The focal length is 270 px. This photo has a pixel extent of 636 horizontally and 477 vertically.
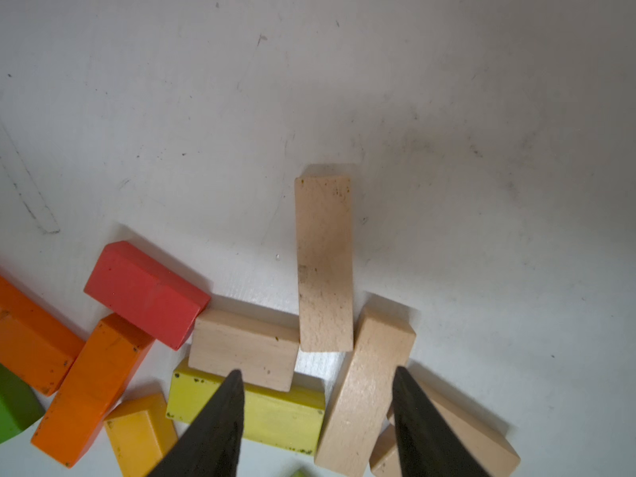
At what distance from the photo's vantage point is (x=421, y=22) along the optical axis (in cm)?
14.9

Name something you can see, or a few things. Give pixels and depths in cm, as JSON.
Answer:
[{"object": "slanted pale plank", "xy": [365, 388], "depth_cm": 16.1}, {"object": "short pale block", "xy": [244, 350], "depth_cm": 15.3}, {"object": "red block", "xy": [147, 293], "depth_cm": 14.4}]

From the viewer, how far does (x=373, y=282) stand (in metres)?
0.165

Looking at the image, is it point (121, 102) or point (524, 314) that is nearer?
point (121, 102)

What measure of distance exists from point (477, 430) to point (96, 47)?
0.967 ft

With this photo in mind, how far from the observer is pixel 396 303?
166 millimetres

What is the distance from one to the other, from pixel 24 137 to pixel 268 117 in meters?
0.141

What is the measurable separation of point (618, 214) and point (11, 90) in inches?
14.07

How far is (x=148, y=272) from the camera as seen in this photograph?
0.143m

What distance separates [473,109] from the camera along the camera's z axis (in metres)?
0.155

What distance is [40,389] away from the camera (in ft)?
0.496

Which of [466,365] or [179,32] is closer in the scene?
[179,32]

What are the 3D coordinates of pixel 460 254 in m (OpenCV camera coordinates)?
(0.085, 0.009, 0.163)

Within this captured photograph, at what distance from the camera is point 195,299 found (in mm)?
151

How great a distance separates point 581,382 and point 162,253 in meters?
0.269

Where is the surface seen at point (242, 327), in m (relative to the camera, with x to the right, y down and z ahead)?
(-0.044, 0.048, 0.153)

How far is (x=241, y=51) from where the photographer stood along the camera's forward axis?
14.6cm
